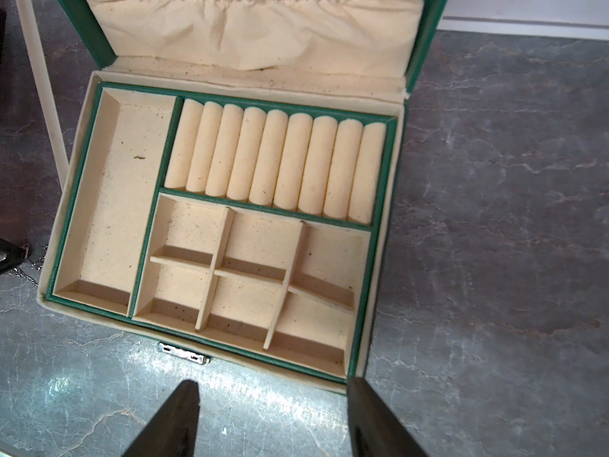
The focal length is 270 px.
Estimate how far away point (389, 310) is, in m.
0.215
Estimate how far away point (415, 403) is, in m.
0.206
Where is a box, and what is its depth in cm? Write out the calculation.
Location: (204, 267)
Edge pixels: (78, 127), (391, 196)
Size in the image = √((391 - 78)² + (196 - 127)²) = 321 px
Actual size ≈ 22.7 cm
Depth = focal length × actual size / size in the image = 270 × 22.7 / 321 = 19.1 cm
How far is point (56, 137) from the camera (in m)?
0.186
